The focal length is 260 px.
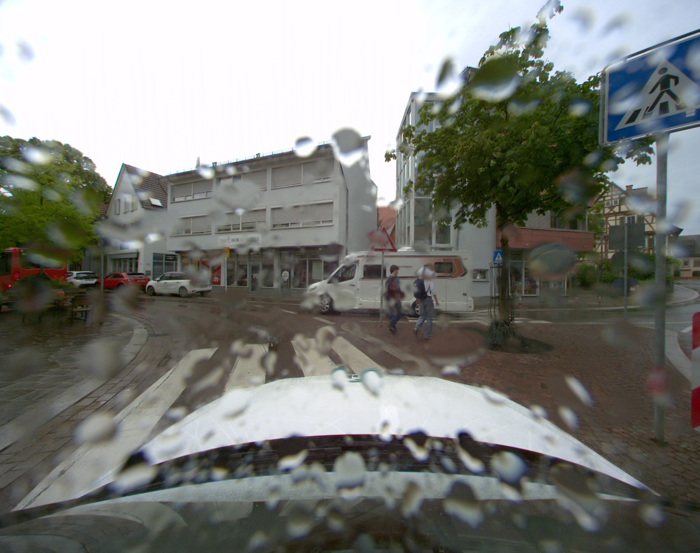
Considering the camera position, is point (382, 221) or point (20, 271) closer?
point (20, 271)

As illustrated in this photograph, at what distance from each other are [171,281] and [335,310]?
1273cm

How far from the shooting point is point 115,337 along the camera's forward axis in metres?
6.33

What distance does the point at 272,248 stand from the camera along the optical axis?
18.3 meters

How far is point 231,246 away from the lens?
18.8 m

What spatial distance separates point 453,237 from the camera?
1607 centimetres

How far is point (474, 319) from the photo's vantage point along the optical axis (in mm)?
9580

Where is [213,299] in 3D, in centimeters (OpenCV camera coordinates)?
(-853, 148, 1576)

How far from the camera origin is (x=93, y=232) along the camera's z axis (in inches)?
455

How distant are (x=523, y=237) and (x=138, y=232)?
31.0 m

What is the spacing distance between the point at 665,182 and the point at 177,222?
2553 cm

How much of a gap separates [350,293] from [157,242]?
75.1 feet

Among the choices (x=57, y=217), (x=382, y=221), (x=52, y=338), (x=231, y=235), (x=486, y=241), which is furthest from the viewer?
(x=382, y=221)

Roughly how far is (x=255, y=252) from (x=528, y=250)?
19428 mm

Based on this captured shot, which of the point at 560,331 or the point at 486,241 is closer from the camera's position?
the point at 560,331

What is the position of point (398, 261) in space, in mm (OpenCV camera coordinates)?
(1740, -535, 10480)

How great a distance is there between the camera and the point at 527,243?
15694 millimetres

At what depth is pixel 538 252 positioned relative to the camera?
16.9 metres

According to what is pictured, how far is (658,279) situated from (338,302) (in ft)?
116

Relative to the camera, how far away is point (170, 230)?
839 inches

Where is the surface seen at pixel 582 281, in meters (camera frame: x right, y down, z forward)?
(28.60, 0.77, 32.90)

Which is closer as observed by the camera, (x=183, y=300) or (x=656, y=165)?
(x=656, y=165)

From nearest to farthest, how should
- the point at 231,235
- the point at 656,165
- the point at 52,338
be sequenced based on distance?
the point at 656,165 → the point at 52,338 → the point at 231,235
